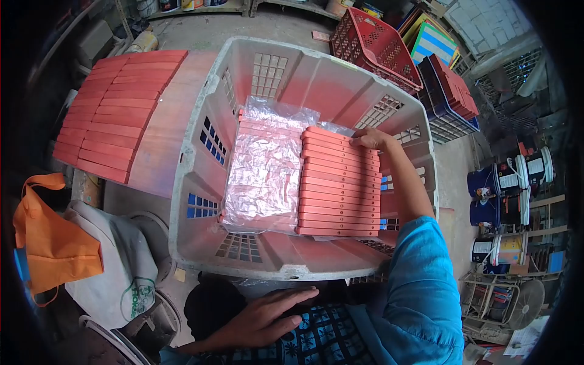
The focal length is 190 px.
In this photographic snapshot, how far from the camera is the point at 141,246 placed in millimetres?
360

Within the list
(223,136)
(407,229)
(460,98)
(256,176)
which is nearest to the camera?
(407,229)

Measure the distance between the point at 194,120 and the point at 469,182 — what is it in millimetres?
2137

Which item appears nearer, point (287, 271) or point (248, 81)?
point (287, 271)

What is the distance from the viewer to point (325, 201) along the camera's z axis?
430mm

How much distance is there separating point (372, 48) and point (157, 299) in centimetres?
193.6

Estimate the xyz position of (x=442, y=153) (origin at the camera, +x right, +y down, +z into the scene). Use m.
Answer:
(1.180, -0.269, 1.131)

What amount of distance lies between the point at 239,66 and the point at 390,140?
36.6 cm

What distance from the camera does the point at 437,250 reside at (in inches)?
7.78

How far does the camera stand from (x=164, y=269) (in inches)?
21.32

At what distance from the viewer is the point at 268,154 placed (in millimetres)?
433

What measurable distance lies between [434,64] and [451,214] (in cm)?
83.2

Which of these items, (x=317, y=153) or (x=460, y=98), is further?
(x=460, y=98)

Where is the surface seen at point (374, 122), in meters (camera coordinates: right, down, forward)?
(0.231, -0.187, 0.482)

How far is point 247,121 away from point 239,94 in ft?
0.245

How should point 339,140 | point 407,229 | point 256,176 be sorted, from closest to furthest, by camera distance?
point 407,229
point 256,176
point 339,140

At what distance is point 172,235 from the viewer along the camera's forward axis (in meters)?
0.189

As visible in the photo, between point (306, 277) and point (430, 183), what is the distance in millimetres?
349

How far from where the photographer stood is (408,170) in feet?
1.036

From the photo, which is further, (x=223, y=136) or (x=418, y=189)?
(x=223, y=136)

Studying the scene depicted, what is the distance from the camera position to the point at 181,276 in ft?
1.907

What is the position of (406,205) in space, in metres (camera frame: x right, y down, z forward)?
(0.197, 0.032, 0.285)

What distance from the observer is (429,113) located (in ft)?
2.675
